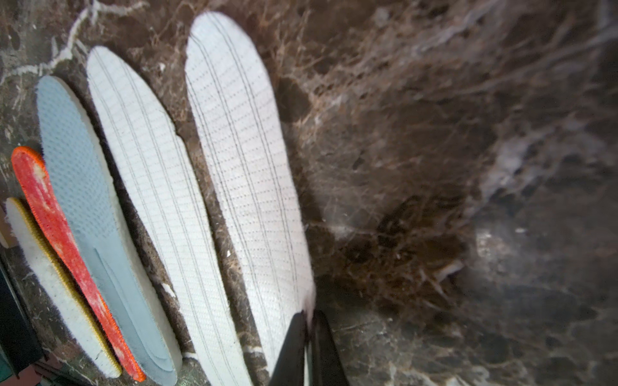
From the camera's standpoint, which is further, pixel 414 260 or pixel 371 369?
pixel 371 369

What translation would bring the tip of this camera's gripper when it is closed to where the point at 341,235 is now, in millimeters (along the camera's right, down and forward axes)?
(15, -35, 2)

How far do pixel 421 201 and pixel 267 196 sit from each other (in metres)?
0.067

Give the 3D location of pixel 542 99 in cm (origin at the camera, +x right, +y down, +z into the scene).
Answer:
(6.7, -2.6, 6.1)

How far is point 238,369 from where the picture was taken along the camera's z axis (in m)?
0.151

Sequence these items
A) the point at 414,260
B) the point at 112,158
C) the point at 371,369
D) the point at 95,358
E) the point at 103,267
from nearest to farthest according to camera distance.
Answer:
the point at 414,260, the point at 371,369, the point at 112,158, the point at 103,267, the point at 95,358

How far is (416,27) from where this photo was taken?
68 mm

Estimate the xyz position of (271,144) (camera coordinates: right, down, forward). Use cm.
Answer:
(-1.5, -2.3, 9.8)

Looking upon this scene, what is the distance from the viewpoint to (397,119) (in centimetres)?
7.7

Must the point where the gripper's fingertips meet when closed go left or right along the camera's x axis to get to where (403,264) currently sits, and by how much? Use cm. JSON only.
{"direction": "right", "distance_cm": 4.0}

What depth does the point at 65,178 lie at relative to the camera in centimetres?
17.4

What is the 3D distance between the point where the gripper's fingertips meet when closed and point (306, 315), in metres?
0.015

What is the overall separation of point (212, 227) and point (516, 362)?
5.92 inches

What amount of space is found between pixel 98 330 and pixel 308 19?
35.7 centimetres

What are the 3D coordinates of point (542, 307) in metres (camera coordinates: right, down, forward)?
(0.080, 0.034, 0.073)

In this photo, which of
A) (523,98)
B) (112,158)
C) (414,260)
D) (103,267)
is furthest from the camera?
(103,267)

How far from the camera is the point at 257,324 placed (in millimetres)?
135

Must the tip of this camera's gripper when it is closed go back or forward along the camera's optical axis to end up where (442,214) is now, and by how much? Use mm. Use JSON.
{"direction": "back", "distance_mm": 17}

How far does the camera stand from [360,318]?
0.104 metres

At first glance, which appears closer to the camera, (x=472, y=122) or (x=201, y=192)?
(x=472, y=122)

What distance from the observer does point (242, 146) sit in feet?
0.345

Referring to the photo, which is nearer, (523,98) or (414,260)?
(523,98)

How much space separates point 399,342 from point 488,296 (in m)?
0.042

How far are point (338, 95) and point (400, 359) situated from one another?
0.369 ft

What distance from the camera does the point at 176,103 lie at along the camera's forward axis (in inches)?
4.60

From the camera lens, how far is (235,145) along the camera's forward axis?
10.7 centimetres

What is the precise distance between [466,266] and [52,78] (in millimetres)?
265
